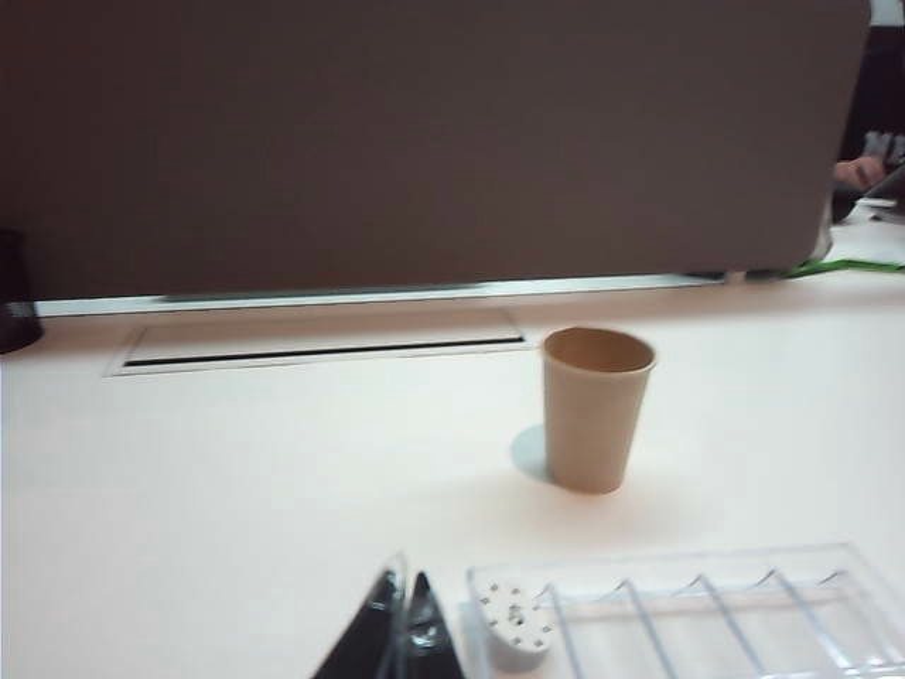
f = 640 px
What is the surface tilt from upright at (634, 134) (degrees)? 2°
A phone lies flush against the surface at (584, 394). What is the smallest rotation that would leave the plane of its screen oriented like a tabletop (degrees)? 80°
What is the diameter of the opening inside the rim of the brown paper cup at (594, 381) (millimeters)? 71 millimeters
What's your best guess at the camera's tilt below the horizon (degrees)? 23°
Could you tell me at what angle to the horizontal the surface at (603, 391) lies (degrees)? 79°
